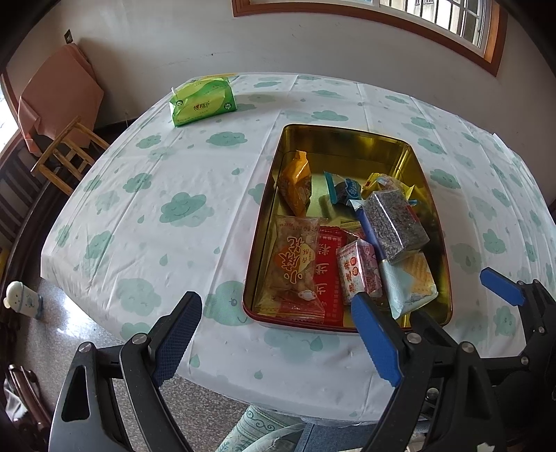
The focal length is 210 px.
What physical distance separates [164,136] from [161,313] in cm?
34.2

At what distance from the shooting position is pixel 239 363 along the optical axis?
0.164 meters

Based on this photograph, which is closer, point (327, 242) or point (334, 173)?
point (327, 242)

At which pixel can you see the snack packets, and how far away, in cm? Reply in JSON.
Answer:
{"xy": [396, 229], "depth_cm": 14.8}

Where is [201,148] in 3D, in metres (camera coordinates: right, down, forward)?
(-0.124, -0.144, 0.316)

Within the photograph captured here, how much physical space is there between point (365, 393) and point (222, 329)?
0.146 meters

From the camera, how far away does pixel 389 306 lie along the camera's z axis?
0.155 metres

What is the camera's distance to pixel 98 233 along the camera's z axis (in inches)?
9.64

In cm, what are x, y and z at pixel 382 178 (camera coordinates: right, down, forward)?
(12.8, -7.0, 23.0)

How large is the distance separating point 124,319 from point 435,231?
0.344 m

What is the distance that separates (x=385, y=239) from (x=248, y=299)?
4.68 inches

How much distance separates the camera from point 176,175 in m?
0.288

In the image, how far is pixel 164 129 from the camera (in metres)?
0.368

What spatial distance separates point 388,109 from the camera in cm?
37.4

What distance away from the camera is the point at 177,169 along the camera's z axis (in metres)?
0.295

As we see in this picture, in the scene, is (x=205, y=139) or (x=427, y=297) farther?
(x=205, y=139)

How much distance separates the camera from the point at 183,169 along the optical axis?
29.3 centimetres

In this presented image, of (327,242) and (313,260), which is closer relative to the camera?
(313,260)
